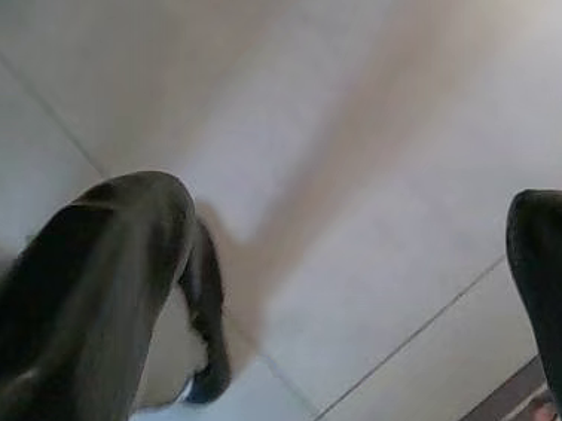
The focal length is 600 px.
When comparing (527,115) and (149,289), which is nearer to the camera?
(149,289)

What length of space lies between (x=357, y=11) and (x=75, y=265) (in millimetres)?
575

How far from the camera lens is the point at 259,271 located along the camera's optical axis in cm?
64.3

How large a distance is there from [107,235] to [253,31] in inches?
22.22

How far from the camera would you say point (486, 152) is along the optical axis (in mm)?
606

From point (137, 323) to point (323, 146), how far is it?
0.545m

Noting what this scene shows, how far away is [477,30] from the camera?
590mm

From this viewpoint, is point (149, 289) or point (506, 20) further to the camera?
point (506, 20)

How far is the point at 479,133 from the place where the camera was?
603 millimetres

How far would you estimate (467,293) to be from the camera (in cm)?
62.1

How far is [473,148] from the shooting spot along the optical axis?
1.988ft

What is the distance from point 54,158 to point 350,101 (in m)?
0.318

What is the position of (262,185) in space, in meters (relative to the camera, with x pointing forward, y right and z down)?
(0.631, -0.019, -0.027)

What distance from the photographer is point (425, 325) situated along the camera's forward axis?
0.627 m

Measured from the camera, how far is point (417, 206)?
0.615 metres

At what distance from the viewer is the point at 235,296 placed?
2.129ft

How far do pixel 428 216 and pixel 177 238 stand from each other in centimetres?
54.6

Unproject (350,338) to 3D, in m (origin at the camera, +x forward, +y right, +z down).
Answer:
(0.640, 0.073, 0.132)

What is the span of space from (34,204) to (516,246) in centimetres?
63.2

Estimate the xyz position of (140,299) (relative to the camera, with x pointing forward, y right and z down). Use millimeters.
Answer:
(83, -19, 12)
